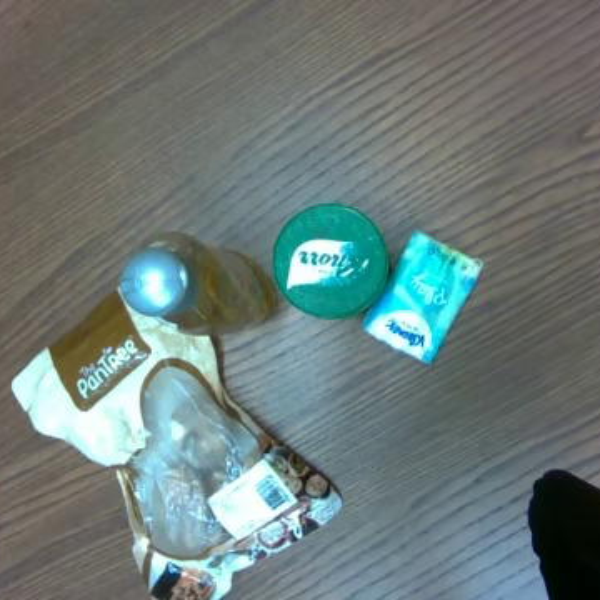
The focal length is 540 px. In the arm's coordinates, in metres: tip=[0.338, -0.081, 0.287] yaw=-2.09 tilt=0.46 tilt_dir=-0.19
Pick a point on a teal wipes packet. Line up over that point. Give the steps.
Teal wipes packet: pixel (414, 314)
Going straight down, the gripper lands at: (340, 349)
Offset right in the picture ~ 0.049 m
Offset up in the picture ~ 0.026 m
Picture right, in the arm's axes = (cos(yaw), sin(yaw)) = (cos(-2.09), sin(-2.09)) = (-0.496, -0.868)
Picture up, in the arm's axes = (-sin(yaw), cos(yaw)) = (0.868, -0.496)
Move = offset right * picture right + offset up * picture up = 0.049 * (-0.496, -0.868) + 0.026 * (0.868, -0.496) = (-0.002, -0.055) m
Target = tip + move = (0.338, -0.081) + (-0.002, -0.055) = (0.336, -0.136) m
Length of the move = sqrt((-0.002)**2 + (-0.055)**2) = 0.055 m
Lined up already (within 0.02 m)? 0.055 >= 0.02, so no
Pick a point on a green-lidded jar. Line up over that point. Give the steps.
Green-lidded jar: pixel (332, 260)
Going straight down, the gripper lands at: (340, 349)
Offset right in the picture ~ -0.001 m
Offset up in the picture ~ 0.056 m
Picture right, in the arm's axes = (cos(yaw), sin(yaw)) = (cos(-2.09), sin(-2.09)) = (-0.496, -0.868)
Picture up, in the arm's axes = (-sin(yaw), cos(yaw)) = (0.868, -0.496)
Move = offset right * picture right + offset up * picture up = -0.001 * (-0.496, -0.868) + 0.056 * (0.868, -0.496) = (0.049, -0.027) m
Target = tip + move = (0.338, -0.081) + (0.049, -0.027) = (0.387, -0.108) m
Length of the move = sqrt(0.049**2 + (-0.027)**2) = 0.056 m
Lined up already (within 0.02 m)? 0.056 >= 0.02, so no
